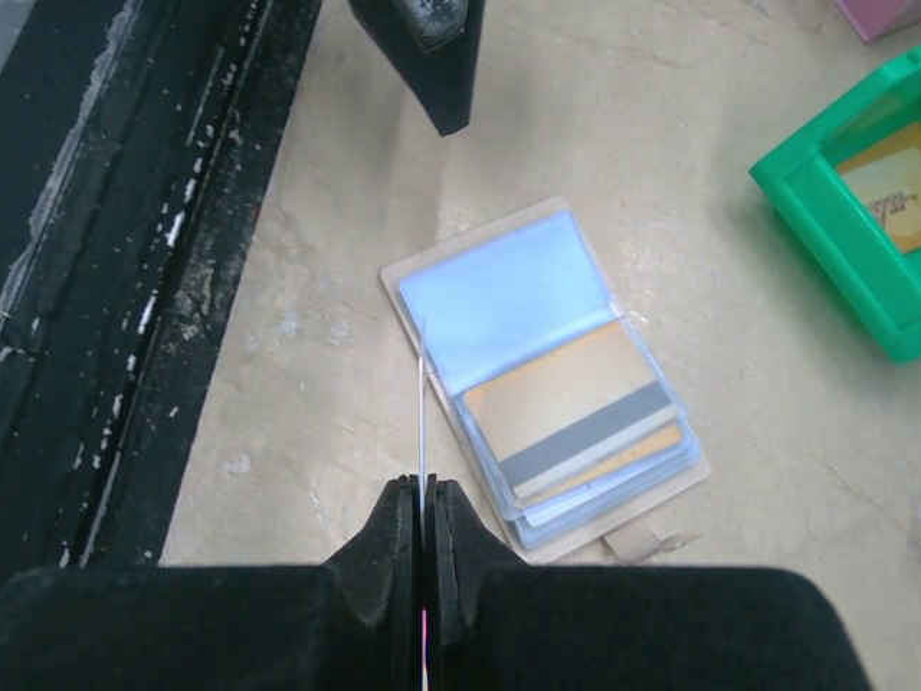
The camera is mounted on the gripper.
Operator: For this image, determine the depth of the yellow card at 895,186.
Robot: 346 millimetres
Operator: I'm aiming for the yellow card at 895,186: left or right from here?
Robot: right
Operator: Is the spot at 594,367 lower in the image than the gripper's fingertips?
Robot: no
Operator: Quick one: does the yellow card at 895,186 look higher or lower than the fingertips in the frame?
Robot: higher
